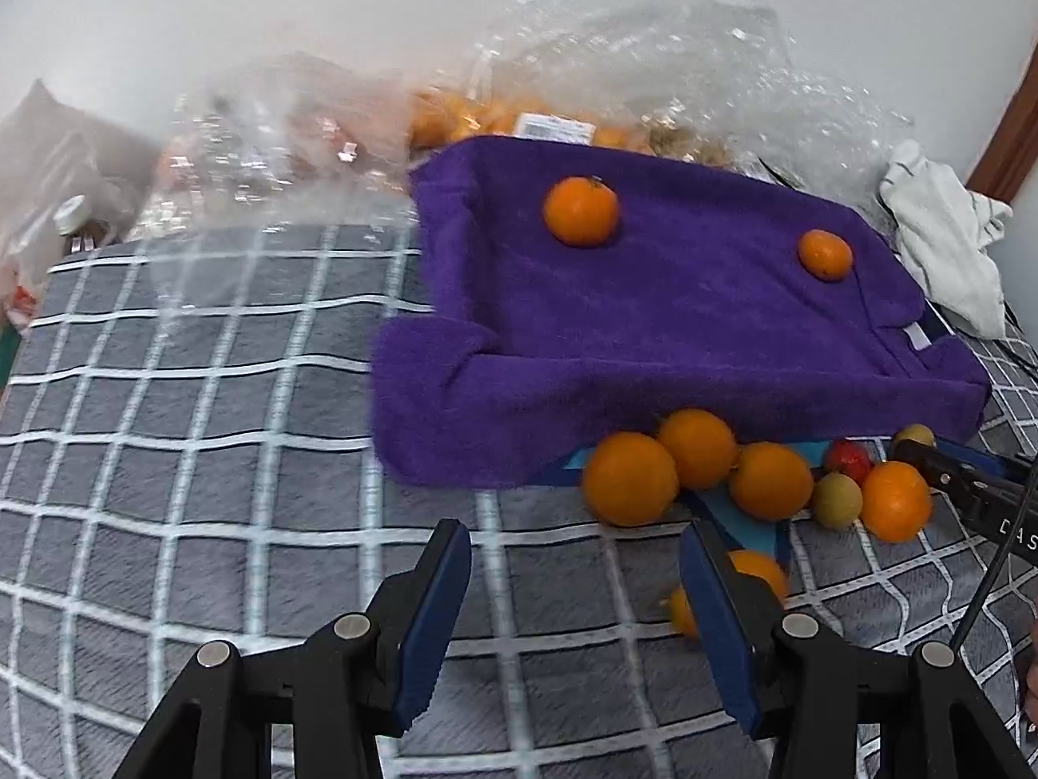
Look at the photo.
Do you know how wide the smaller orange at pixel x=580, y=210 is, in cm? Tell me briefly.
It measures about 4.3 centimetres.
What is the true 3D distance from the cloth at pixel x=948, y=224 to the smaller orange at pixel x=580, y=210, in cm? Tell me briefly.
Around 36.1 centimetres, point to point.
